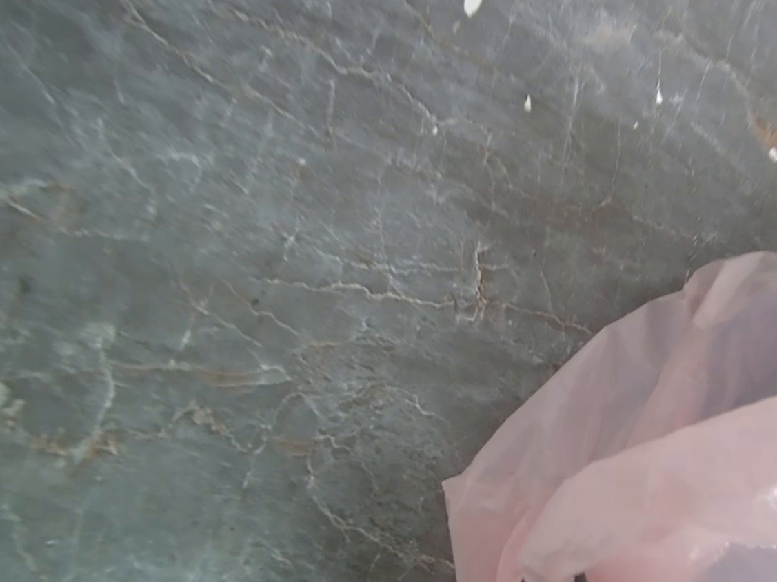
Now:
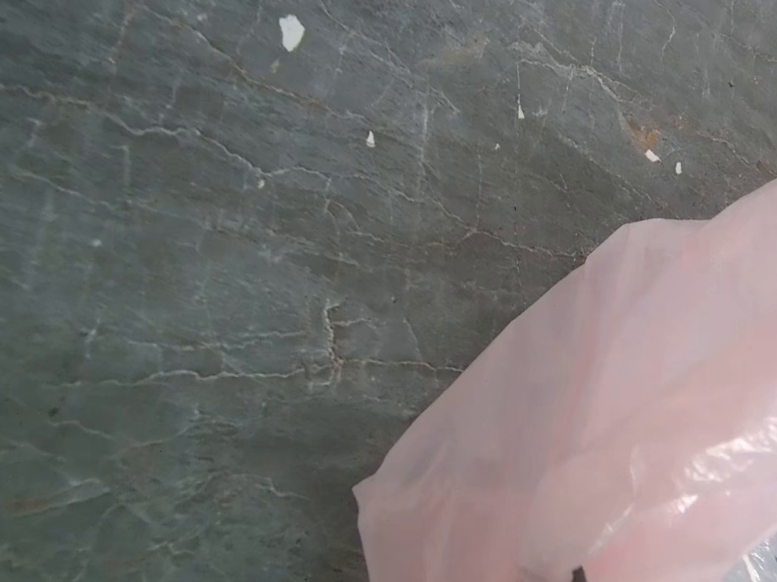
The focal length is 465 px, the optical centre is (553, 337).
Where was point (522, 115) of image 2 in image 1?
[660, 99]
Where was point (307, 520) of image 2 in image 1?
[443, 441]
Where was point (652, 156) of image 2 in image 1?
[775, 155]
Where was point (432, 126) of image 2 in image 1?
[581, 98]
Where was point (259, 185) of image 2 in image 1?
[433, 131]
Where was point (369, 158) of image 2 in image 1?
[525, 121]
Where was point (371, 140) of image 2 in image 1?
[528, 104]
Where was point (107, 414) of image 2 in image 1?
[295, 313]
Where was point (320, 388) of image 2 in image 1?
[466, 322]
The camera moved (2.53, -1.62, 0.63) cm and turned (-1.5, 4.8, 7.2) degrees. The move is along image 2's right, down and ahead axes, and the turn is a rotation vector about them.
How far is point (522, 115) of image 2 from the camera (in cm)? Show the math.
Match in image 1: (660, 99)
Lens distortion: small, but non-square pixels can throw off triangulation
Depth ≈ 16.4 cm
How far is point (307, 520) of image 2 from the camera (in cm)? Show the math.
Match in image 1: (443, 441)
Lens distortion: small, but non-square pixels can throw off triangulation
Depth ≈ 11.8 cm
